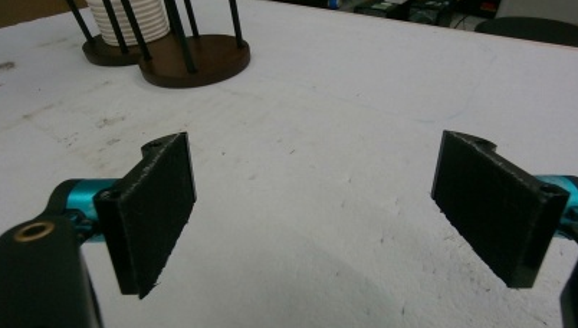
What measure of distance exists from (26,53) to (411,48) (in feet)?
1.421

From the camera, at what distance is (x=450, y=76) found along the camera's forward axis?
268 millimetres

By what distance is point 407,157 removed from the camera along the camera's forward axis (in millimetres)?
191

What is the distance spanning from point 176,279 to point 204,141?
10.1 cm

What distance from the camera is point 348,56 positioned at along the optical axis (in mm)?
310

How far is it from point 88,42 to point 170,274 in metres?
0.330

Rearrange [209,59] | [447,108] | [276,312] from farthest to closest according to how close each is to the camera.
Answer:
[209,59] → [447,108] → [276,312]

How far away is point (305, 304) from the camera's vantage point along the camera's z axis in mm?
126

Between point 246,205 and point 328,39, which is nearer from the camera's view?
point 246,205

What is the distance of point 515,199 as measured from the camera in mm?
74

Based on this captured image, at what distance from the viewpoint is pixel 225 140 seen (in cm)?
21.3

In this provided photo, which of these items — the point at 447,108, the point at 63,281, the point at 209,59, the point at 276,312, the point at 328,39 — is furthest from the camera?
the point at 328,39

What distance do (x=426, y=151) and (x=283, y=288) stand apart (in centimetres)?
12.3

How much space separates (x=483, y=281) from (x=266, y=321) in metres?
0.091

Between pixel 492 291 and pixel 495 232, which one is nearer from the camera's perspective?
pixel 495 232

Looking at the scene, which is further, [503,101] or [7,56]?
[7,56]

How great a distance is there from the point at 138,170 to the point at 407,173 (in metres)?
0.147

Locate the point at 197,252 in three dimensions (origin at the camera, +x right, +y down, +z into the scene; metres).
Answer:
(-0.043, 0.042, 0.147)

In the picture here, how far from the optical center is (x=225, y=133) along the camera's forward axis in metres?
0.220

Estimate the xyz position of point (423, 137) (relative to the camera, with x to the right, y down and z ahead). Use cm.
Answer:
(8.8, -1.7, 20.5)

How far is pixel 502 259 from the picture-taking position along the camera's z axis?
0.079m

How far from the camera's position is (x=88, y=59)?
33.2 cm

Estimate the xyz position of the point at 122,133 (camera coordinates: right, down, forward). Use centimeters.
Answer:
(-12.1, -2.2, 22.6)
